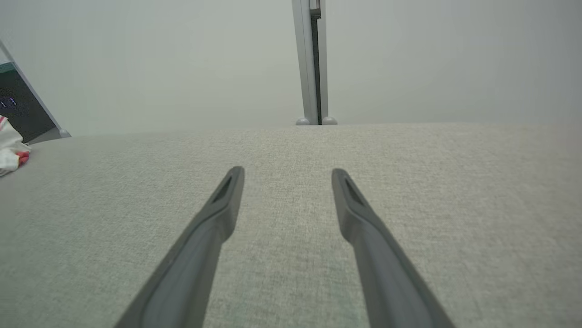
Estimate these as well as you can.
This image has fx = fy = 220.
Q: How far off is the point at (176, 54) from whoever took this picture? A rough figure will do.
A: 22 inches
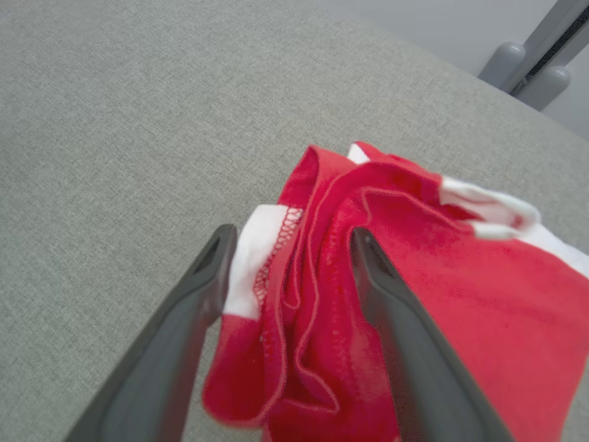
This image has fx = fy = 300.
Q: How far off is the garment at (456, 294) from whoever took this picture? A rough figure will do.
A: 5 inches
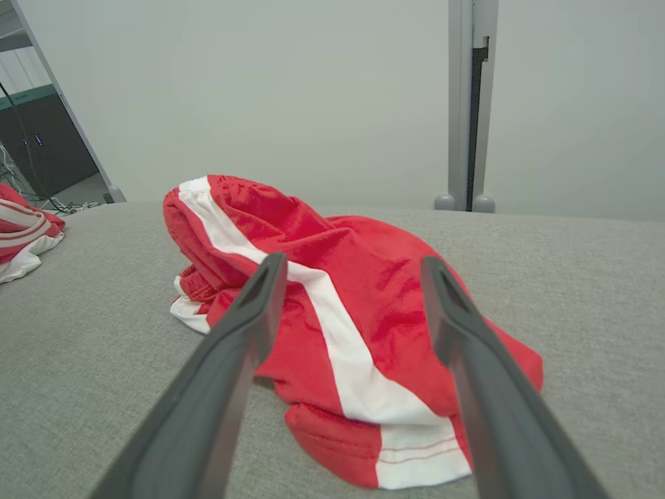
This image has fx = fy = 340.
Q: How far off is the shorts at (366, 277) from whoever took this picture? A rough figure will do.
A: 8 inches
